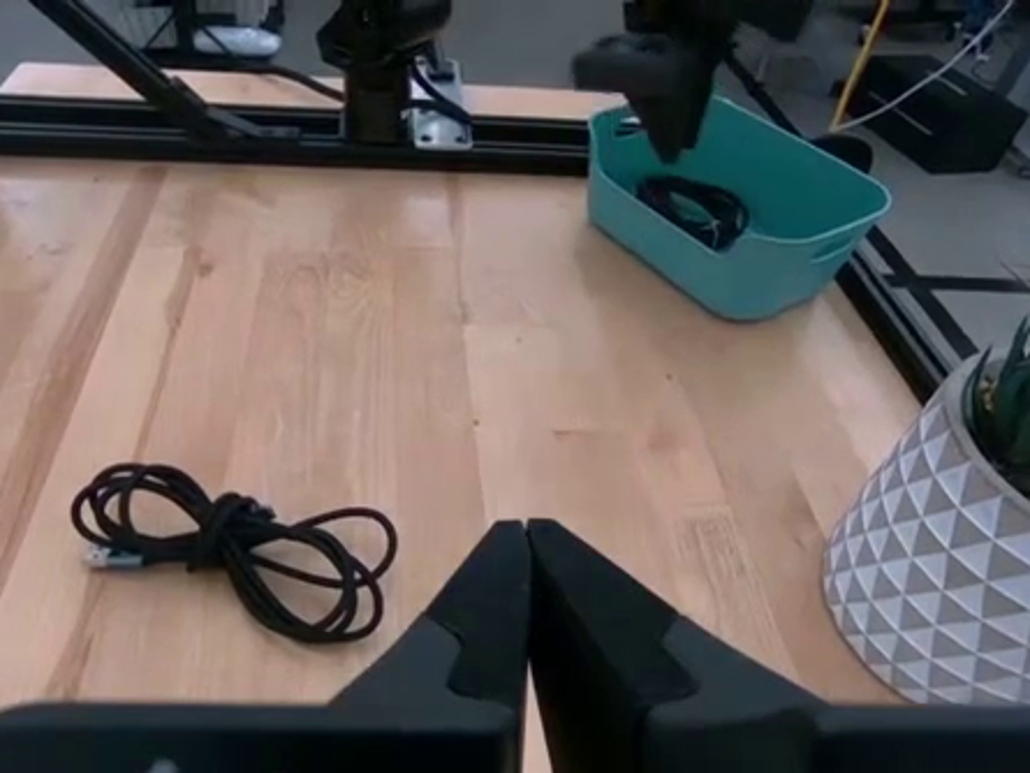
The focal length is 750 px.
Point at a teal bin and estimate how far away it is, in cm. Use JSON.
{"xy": [818, 204], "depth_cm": 55.5}
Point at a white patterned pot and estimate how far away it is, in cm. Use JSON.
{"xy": [987, 616], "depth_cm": 28.5}
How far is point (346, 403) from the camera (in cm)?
44.0
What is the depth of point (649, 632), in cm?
6.9
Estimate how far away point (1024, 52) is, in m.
2.579
